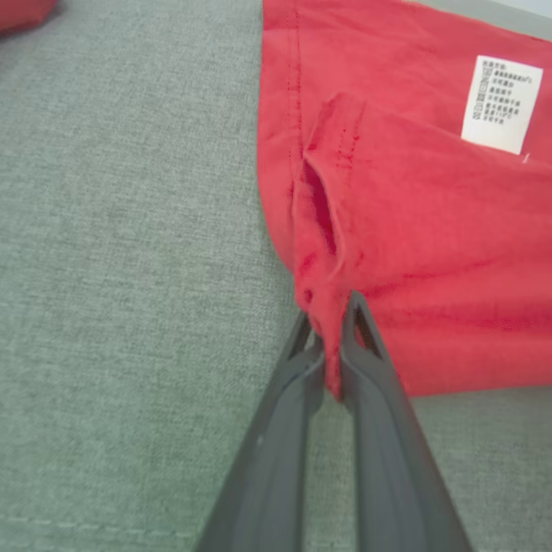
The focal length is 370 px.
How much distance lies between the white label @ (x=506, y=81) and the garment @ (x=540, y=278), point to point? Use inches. Approx. 3.0 inches.
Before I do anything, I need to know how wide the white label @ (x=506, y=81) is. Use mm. Approx. 26 millimeters.
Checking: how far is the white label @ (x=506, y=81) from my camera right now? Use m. Approx. 0.140 meters.
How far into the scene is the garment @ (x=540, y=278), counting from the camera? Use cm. Approx. 13.2 centimeters.
